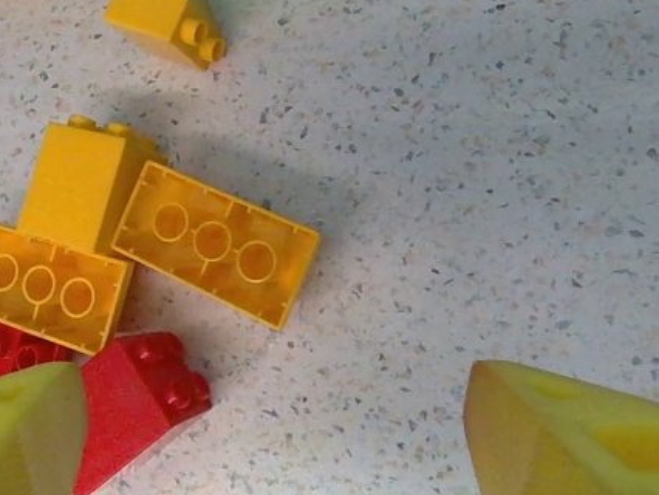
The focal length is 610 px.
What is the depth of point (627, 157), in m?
0.181
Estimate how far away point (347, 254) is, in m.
0.199
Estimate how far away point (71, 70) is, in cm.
24.6
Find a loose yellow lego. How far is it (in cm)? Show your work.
Position in the image: (214, 243)
Edge pixels: (195, 287), (235, 197)
Size in pixels = sqrt((235 - 195)^2 + (287 - 197)^2) = 98 px
Physical size ≈ 3.1 cm
Depth = focal length * physical size / size in pixels = 610 * 3.1 / 98 = 19.3 cm
